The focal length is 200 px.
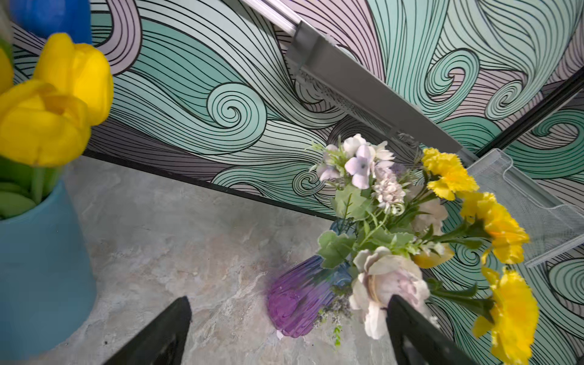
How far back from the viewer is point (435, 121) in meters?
0.574

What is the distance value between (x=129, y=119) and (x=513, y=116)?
1.020 metres

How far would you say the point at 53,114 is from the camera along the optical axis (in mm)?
94

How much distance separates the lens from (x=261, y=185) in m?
0.624

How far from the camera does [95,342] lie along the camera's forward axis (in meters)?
0.264

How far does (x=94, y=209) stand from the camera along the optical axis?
1.206 feet

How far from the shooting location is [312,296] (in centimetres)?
32.8

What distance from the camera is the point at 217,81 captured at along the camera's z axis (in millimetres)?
421

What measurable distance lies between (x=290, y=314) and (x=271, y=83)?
0.429 metres

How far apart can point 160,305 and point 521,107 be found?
0.990 meters

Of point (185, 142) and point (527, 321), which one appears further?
point (185, 142)

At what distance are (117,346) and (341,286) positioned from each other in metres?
0.308

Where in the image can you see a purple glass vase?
[300, 300]

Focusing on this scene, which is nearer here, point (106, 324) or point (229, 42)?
point (106, 324)

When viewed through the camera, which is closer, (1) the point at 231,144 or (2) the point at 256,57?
(2) the point at 256,57

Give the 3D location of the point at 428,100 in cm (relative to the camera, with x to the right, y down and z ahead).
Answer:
(36.1, -20.8, 52.6)

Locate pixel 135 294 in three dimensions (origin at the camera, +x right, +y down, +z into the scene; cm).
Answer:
(-23.8, 15.8, 31.8)

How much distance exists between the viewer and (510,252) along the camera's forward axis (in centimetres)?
19.4
